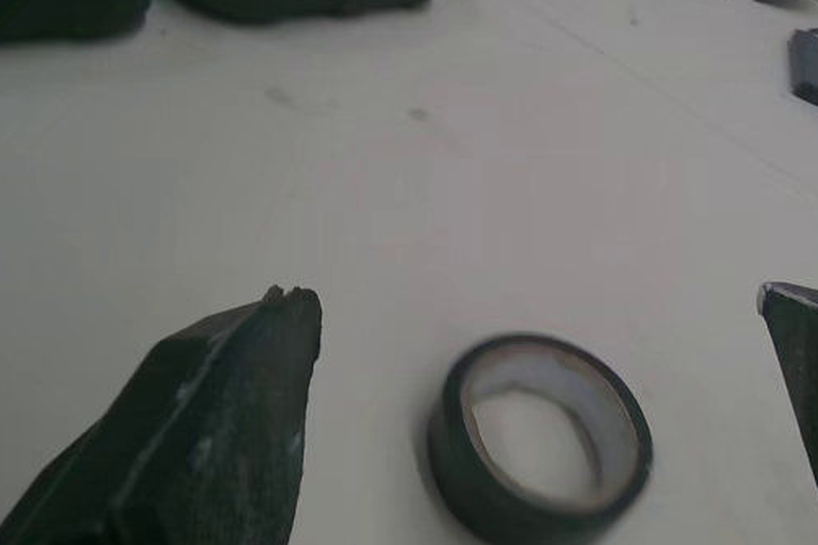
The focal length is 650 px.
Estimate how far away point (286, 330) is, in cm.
8.6
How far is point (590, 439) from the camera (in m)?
0.173
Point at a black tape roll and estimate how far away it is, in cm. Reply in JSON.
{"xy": [520, 521], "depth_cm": 14.3}
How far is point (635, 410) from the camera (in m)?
0.178
